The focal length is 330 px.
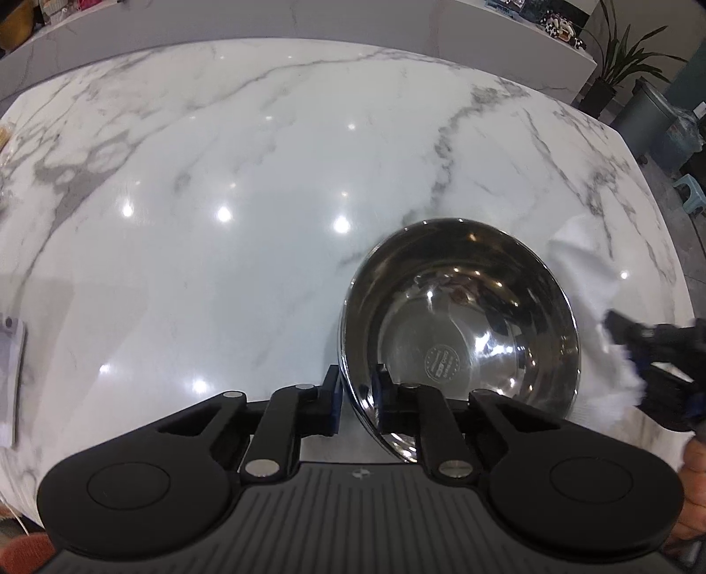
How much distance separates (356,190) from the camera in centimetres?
23.7

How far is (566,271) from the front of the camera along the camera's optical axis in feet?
0.794

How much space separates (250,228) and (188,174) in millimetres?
79

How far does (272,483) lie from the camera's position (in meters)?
0.056

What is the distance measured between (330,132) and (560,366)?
24.7 cm

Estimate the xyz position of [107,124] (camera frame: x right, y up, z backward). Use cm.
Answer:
(-26.3, 17.8, -23.3)

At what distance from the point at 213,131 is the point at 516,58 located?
1.328 meters

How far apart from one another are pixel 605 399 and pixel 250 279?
285 mm

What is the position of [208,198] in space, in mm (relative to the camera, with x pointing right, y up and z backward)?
(-110, 70, -215)

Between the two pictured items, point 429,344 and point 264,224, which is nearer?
point 429,344

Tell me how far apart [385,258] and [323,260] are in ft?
0.185

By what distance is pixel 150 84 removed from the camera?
0.263m

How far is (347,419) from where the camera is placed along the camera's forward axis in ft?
0.577

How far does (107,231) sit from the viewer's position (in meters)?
0.193

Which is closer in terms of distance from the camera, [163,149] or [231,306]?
[231,306]

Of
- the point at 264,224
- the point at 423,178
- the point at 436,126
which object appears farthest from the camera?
the point at 436,126

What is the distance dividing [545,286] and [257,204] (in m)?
0.195

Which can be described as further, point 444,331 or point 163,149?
point 163,149

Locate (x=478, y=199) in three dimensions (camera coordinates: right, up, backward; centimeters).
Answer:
(9.9, 7.9, -25.4)

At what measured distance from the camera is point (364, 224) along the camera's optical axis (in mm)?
225

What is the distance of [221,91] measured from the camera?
0.871 ft

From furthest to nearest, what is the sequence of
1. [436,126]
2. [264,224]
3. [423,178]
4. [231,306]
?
[436,126] → [423,178] → [264,224] → [231,306]

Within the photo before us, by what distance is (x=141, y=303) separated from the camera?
17.9 cm
